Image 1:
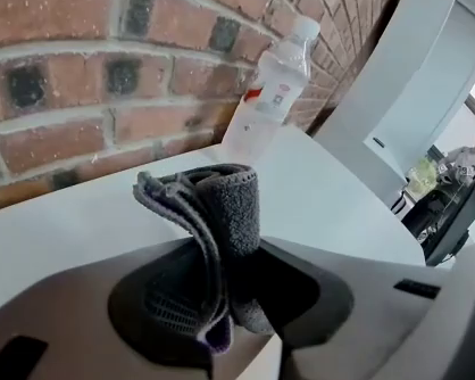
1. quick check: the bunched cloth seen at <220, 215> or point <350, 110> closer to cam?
the bunched cloth seen at <220, 215>
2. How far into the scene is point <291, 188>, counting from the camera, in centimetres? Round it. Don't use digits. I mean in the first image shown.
thirty-one centimetres
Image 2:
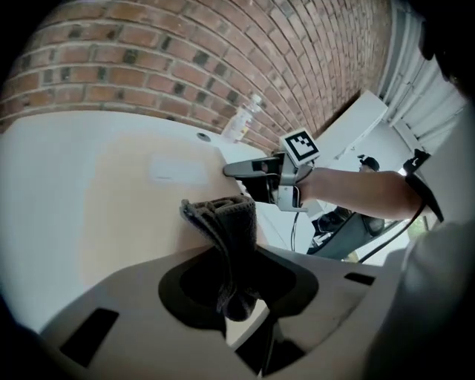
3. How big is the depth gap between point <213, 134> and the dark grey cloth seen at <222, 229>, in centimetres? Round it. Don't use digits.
thirty-eight centimetres
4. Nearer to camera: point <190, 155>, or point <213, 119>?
point <190, 155>
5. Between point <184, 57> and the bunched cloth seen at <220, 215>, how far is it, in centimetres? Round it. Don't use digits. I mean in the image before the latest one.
seventeen centimetres
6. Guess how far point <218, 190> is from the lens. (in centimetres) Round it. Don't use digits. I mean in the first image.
eight centimetres
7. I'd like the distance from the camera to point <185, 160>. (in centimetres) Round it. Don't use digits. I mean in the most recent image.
nineteen centimetres
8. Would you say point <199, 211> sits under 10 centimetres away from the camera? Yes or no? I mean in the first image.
yes
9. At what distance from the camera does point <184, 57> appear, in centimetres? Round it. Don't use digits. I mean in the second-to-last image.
fourteen centimetres
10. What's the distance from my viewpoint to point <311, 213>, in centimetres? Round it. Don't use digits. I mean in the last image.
one hundred centimetres
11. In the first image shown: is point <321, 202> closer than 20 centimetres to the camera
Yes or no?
no
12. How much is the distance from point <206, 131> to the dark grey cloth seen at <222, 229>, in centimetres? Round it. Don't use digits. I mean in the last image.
forty-seven centimetres
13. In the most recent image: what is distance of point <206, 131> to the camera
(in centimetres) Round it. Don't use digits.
forty-three centimetres
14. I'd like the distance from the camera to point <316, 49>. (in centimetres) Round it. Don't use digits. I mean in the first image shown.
thirty-two centimetres
